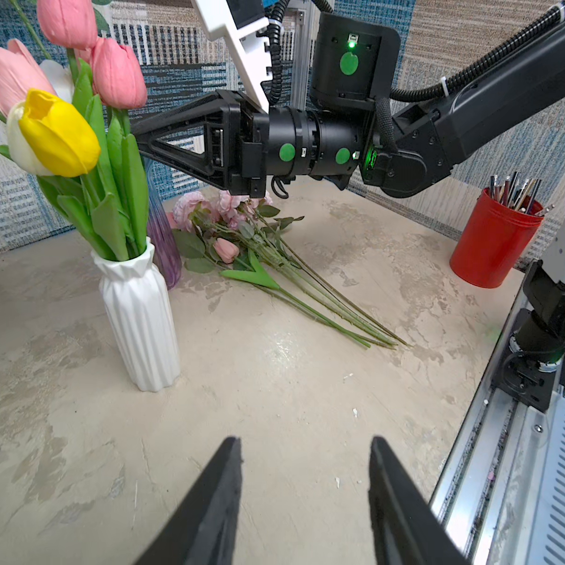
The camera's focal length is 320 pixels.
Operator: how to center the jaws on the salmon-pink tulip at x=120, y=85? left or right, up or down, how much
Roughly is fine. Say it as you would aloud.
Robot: Fourteen centimetres to the left and ten centimetres up
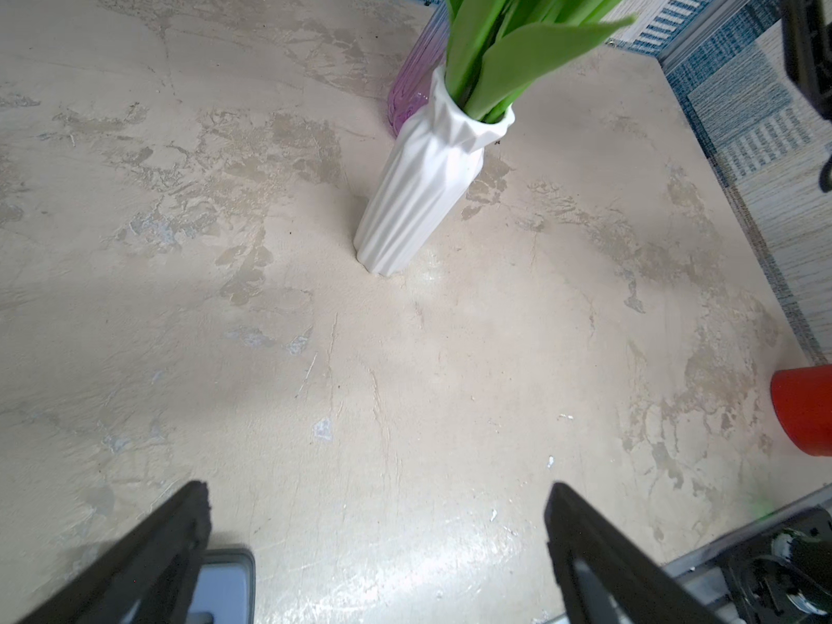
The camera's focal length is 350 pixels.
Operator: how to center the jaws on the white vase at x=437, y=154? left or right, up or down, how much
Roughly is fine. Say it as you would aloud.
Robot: Three centimetres to the right and seven centimetres up
